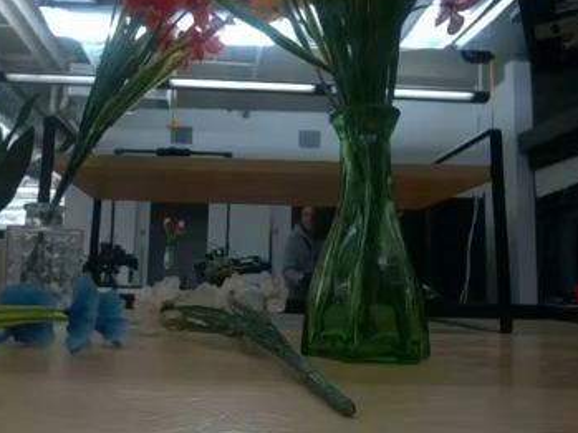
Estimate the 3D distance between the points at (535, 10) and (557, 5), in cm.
1.2
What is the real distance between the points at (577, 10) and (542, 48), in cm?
2.8
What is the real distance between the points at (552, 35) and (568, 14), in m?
0.015
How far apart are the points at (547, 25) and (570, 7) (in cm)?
1.5
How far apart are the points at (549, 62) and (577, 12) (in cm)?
3.3
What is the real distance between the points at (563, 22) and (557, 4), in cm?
1.9
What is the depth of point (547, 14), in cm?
34.2
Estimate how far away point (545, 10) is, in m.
0.342
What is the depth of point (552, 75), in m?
0.340
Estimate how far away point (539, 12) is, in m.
0.341
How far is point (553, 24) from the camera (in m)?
0.330
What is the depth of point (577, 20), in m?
0.317
